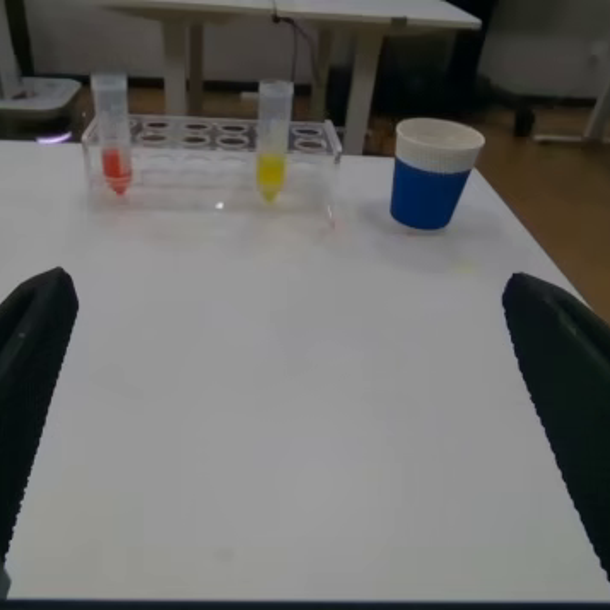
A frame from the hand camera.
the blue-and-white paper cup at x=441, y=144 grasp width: 6.3 cm
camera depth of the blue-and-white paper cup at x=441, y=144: 51.3 cm
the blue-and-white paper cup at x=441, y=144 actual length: 10.6 cm
